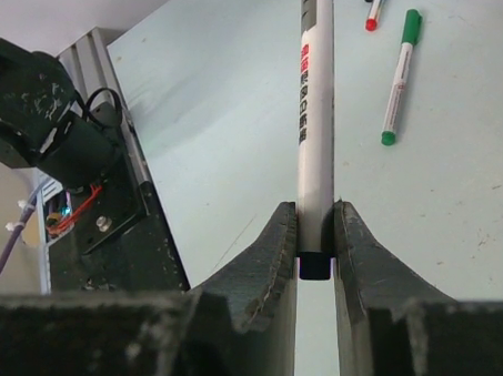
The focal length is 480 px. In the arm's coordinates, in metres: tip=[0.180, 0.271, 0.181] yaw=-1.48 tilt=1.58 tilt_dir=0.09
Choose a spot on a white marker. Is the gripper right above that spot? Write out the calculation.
White marker: at (315, 88)
Spot straight below the gripper: (317, 210)
Offset right in the image ≈ 0.010 m
Offset up in the image ≈ 0.025 m
Image right, in the arm's axes = (cos(yaw), sin(yaw)) = (cos(-1.48), sin(-1.48)) = (0.091, -0.996)
Image up, in the arm's axes = (-sin(yaw), cos(yaw)) = (0.996, 0.091)
Move = offset right × image right + offset up × image up = 0.010 × (0.091, -0.996) + 0.025 × (0.996, 0.091) = (0.026, -0.008) m
Target = tip + move = (0.180, 0.271) + (0.026, -0.008) = (0.206, 0.263) m
Length of the move = √(0.026² + (-0.008)²) = 0.027 m
Lined up (within 0.02 m)? 0.027 ≥ 0.02, so no
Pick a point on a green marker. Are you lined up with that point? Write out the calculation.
Green marker: at (399, 77)
Spot straight below the gripper: (317, 210)
Offset right in the image ≈ 0.007 m
Offset up in the image ≈ 0.212 m
Image right, in the arm's axes = (cos(yaw), sin(yaw)) = (cos(-1.48), sin(-1.48)) = (0.091, -0.996)
Image up, in the arm's axes = (-sin(yaw), cos(yaw)) = (0.996, 0.091)
Move = offset right × image right + offset up × image up = 0.007 × (0.091, -0.996) + 0.212 × (0.996, 0.091) = (0.212, 0.012) m
Target = tip + move = (0.180, 0.271) + (0.212, 0.012) = (0.392, 0.283) m
Length of the move = √(0.212² + 0.012²) = 0.212 m
Lined up (within 0.02 m)? 0.212 ≥ 0.02, so no
